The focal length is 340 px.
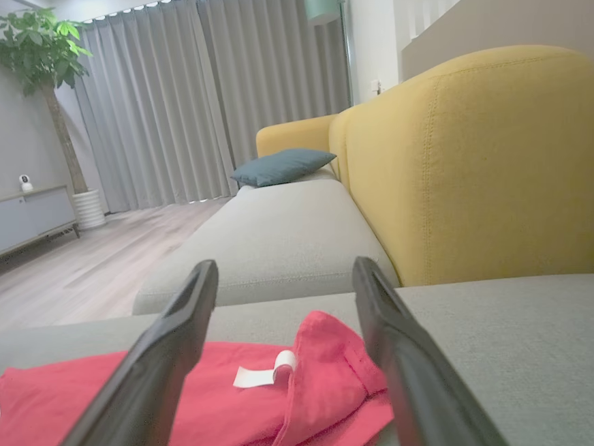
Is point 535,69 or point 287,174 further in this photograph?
point 287,174

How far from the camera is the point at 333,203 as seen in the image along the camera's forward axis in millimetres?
1100

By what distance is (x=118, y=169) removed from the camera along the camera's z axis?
388.8 centimetres

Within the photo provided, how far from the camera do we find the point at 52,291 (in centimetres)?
170.2

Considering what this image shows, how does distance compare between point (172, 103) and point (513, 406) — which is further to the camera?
point (172, 103)

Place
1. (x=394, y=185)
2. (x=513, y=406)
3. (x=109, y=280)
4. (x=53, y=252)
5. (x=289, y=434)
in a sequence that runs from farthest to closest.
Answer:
(x=53, y=252) → (x=109, y=280) → (x=394, y=185) → (x=513, y=406) → (x=289, y=434)

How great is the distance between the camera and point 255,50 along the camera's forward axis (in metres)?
3.530

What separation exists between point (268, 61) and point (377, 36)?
1.754m

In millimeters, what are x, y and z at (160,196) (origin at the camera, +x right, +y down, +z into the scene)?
(-1622, -318, 3938)

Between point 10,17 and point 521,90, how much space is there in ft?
12.442

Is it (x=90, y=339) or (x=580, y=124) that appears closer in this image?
(x=90, y=339)

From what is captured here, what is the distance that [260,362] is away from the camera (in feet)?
0.987

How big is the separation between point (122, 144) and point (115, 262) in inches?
89.46

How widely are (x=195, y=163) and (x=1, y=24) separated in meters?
2.047

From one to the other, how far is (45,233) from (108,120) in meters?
1.732

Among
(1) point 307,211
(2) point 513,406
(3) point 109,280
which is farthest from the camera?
(3) point 109,280

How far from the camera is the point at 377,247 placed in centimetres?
73.6

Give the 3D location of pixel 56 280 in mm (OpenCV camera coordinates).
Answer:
(-1413, 336, 1872)

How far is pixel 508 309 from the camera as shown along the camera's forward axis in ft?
1.232

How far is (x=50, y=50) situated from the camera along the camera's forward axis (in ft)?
9.296

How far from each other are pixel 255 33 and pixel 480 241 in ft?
11.829

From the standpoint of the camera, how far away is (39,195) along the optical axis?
2543 millimetres

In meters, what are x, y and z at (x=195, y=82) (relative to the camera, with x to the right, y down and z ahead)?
(-1.088, -1.490, 3.613)
